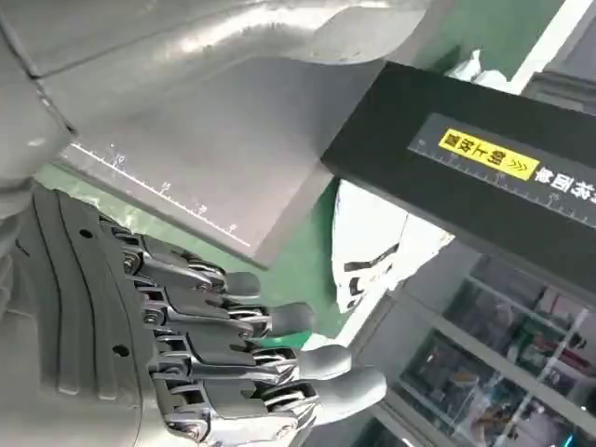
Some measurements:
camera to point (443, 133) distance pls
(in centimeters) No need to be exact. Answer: 41cm
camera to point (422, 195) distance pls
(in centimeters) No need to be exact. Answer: 40cm
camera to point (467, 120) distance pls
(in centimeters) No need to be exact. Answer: 41cm
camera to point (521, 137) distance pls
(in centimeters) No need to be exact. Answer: 37cm
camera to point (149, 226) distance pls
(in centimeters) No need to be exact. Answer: 40cm
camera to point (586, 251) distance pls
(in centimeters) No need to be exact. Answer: 32cm
